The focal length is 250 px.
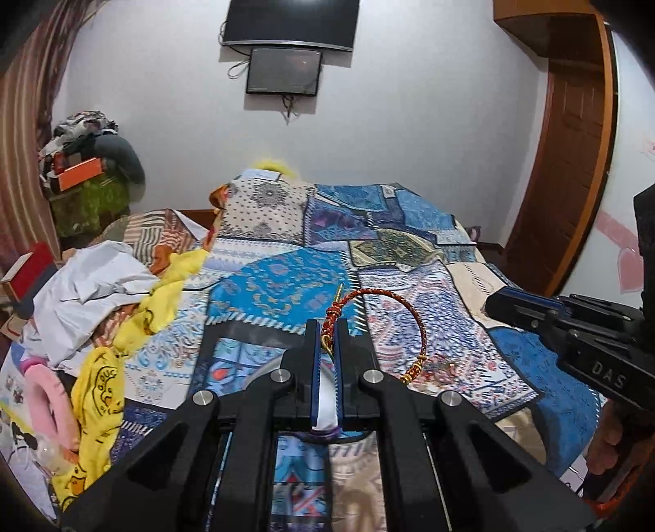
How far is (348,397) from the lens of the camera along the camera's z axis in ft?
0.236

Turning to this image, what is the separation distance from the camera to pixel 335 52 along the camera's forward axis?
1072 millimetres

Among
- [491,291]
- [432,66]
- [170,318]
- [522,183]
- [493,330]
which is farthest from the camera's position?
[522,183]

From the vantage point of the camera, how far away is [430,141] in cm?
145.6

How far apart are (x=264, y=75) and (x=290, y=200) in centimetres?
94.3

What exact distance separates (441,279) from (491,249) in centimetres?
218.5

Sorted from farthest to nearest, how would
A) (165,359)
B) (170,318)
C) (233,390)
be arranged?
(170,318) > (165,359) > (233,390)

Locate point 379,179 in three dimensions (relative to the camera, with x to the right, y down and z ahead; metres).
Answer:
(0.335, -0.555, 1.573)

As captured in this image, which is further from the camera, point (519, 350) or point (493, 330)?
point (493, 330)

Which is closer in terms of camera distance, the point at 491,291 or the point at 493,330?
the point at 493,330

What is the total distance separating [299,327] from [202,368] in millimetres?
137

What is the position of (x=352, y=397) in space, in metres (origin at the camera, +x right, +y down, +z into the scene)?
(0.008, 0.043, 0.072)

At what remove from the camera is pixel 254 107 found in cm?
120.3

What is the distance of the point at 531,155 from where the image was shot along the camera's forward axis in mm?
1529

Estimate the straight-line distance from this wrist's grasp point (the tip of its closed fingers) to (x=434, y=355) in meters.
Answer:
0.183

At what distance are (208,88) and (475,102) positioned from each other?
176.2cm

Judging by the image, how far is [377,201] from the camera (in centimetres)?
88.1

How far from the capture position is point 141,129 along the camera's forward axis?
3.571 feet

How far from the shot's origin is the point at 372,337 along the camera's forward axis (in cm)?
32.5

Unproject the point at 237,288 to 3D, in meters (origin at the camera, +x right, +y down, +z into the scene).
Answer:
(-0.128, 0.035, 0.338)

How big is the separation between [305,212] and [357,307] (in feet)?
1.323

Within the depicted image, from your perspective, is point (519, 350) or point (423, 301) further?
point (423, 301)

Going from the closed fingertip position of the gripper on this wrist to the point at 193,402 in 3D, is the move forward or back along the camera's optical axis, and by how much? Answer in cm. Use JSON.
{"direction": "back", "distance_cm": 6.9}

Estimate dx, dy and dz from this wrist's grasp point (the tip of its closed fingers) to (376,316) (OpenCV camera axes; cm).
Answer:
(7.1, 4.3, 23.0)

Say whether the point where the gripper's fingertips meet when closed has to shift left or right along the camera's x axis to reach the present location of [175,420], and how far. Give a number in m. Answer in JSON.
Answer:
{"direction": "left", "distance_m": 0.044}

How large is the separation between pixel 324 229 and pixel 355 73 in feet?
3.707

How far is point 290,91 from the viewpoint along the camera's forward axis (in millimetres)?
1122
